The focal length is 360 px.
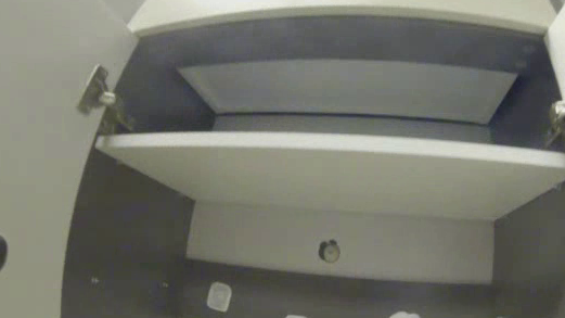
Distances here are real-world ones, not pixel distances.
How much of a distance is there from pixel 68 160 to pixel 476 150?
0.375 metres

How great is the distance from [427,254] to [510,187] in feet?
0.694

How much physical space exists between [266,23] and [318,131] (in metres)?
0.268

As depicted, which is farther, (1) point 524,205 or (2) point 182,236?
(2) point 182,236

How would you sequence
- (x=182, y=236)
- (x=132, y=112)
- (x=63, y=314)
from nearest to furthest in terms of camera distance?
(x=63, y=314), (x=132, y=112), (x=182, y=236)

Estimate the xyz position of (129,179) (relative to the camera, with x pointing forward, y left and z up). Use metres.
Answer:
(0.417, 0.197, -0.023)

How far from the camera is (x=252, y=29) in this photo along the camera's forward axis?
36.3cm

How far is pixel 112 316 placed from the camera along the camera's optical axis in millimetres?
356

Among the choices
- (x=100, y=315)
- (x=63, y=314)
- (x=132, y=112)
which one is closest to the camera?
(x=63, y=314)

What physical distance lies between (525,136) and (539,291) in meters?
0.205

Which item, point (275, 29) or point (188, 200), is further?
point (188, 200)

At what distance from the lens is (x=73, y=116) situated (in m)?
0.308

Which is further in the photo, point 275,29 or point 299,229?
point 299,229

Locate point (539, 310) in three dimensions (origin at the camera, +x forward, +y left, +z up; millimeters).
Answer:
(248, -257, -167)

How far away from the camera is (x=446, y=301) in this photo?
418 mm

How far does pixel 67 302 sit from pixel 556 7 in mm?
632

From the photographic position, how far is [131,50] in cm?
38.4

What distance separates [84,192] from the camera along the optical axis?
1.088 ft

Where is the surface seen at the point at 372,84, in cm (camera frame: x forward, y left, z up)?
(45.9, -11.9, 12.0)

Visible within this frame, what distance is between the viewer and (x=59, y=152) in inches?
11.49

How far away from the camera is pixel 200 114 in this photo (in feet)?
1.876

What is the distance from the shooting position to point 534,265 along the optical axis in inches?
11.38

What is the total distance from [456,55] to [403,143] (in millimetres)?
160
